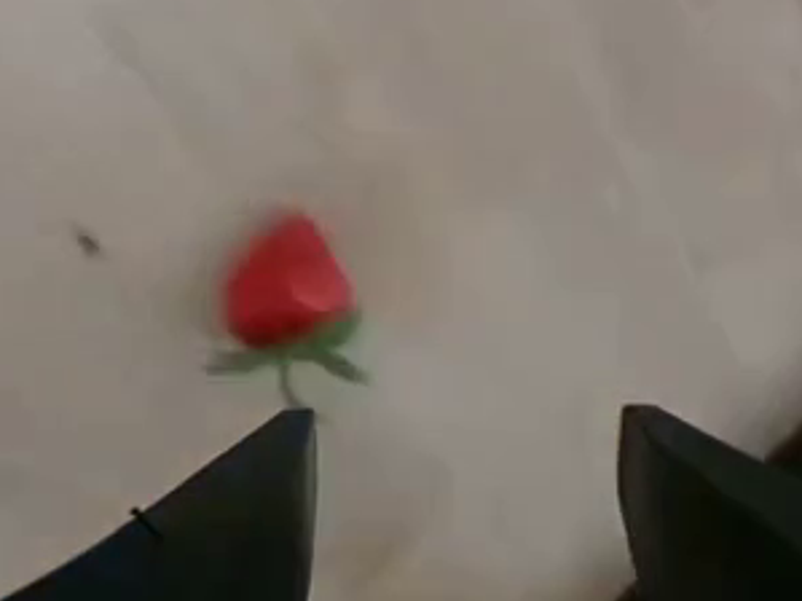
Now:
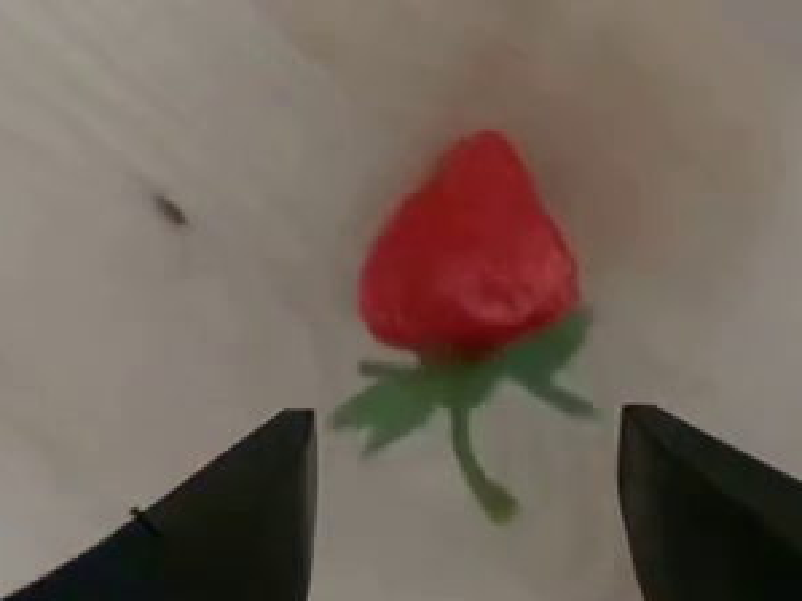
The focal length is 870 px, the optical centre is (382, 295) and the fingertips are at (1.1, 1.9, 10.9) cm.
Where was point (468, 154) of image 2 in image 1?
[290, 225]
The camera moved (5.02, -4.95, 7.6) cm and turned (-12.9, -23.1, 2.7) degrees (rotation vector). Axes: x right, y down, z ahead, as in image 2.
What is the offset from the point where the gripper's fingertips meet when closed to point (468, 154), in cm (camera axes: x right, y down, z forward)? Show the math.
In image 1: (290, 225)
Lens distortion: small
Without the rotation = (290, 225) rotated by (12.9, 23.1, -2.7) degrees = (646, 7)
Disparity in x = 646 − 468 = 178 px
Pixels from centre = 646 − 382 = 264 px
Depth = (focal length × move right − pixels from centre × move ahead) / disparity = (870 × 5.02 − 264 × 7.6) / 178 = (4367.4 − 2006.4) / 178 = 2361 / 178 = 13.3 cm
Right of the camera = (x − centre x) × depth / focal length = (468 − 382) × 13.3 / 870 = 1.3 cm
Down from the camera = (y − centre y) × depth / focal length = (154 − 295) × 13.3 / 870 = -2.2 cm
Offset = (right, down, depth) − fingertips = (1.3, -2.2, 13.3) − (1.1, 1.9, 10.9) = (0.2, -4.1, 2.4) cm
Between the fingers? no
